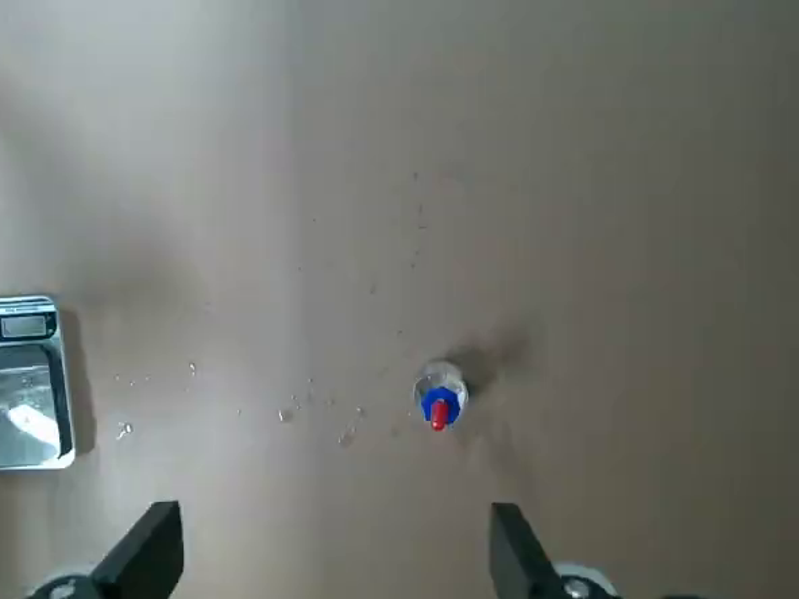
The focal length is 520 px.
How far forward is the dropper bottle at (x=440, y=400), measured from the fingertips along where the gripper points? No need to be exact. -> approximately 315 mm
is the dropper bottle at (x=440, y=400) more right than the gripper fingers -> yes
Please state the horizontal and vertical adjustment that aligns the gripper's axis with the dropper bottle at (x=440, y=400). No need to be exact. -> right: 72 mm / down: 49 mm
